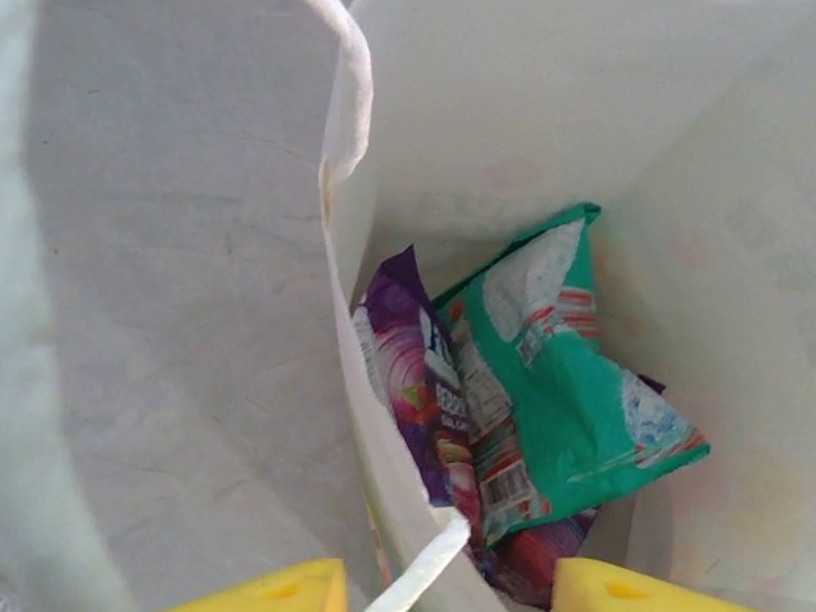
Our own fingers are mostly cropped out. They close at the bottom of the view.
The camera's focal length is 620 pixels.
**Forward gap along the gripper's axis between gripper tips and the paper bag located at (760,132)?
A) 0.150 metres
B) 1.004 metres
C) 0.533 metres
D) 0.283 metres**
A

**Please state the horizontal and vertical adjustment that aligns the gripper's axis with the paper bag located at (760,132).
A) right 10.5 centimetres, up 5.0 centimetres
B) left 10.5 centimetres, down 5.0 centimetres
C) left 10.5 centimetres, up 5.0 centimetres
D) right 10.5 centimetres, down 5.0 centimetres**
A

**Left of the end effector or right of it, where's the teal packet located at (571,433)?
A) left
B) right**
B

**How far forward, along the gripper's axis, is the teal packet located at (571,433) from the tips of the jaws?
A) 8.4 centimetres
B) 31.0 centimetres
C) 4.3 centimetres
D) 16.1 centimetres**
D

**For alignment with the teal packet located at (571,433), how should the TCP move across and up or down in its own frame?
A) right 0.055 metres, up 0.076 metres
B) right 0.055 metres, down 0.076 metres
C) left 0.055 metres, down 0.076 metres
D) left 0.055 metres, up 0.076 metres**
B

